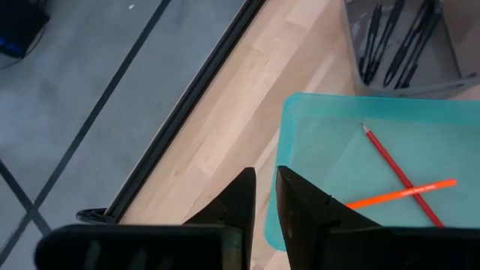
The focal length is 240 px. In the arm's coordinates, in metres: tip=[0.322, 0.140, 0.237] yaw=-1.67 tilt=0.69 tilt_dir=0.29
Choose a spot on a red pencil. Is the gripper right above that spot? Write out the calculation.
Red pencil: pixel (407, 184)
Spot straight below the gripper: (304, 199)
Error right in the image ~ 0.128 m
Error up in the image ~ 0.016 m
Image right, in the arm's axes = (cos(yaw), sin(yaw)) = (cos(-1.67), sin(-1.67)) = (-0.099, -0.995)
Image up, in the arm's axes = (-sin(yaw), cos(yaw)) = (0.995, -0.099)
Move = error right * image right + error up * image up = 0.128 * (-0.099, -0.995) + 0.016 * (0.995, -0.099) = (0.003, -0.129) m
Goal = tip + move = (0.322, 0.140) + (0.003, -0.129) = (0.325, 0.011) m
Length of the move = sqrt(0.003**2 + (-0.129)**2) = 0.129 m
Lined up (within 0.02 m)? 0.129 >= 0.02, so no
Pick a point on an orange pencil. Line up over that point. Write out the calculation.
Orange pencil: pixel (444, 184)
Spot straight below the gripper: (304, 199)
Error right in the image ~ 0.166 m
Error up in the image ~ 0.015 m
Image right, in the arm's axes = (cos(yaw), sin(yaw)) = (cos(-1.67), sin(-1.67)) = (-0.099, -0.995)
Image up, in the arm's axes = (-sin(yaw), cos(yaw)) = (0.995, -0.099)
Move = error right * image right + error up * image up = 0.166 * (-0.099, -0.995) + 0.015 * (0.995, -0.099) = (-0.002, -0.167) m
Goal = tip + move = (0.322, 0.140) + (-0.002, -0.167) = (0.320, -0.027) m
Length of the move = sqrt((-0.002)**2 + (-0.167)**2) = 0.167 m
Lined up already (within 0.02 m)? 0.167 >= 0.02, so no
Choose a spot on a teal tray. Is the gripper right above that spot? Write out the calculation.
Teal tray: pixel (425, 130)
Spot straight below the gripper: (304, 199)
Error right in the image ~ 0.159 m
Error up in the image ~ 0.082 m
Image right, in the arm's axes = (cos(yaw), sin(yaw)) = (cos(-1.67), sin(-1.67)) = (-0.099, -0.995)
Image up, in the arm's axes = (-sin(yaw), cos(yaw)) = (0.995, -0.099)
Move = error right * image right + error up * image up = 0.159 * (-0.099, -0.995) + 0.082 * (0.995, -0.099) = (0.066, -0.166) m
Goal = tip + move = (0.322, 0.140) + (0.066, -0.166) = (0.388, -0.026) m
Length of the move = sqrt(0.066**2 + (-0.166)**2) = 0.179 m
Lined up (within 0.02 m)? 0.179 >= 0.02, so no
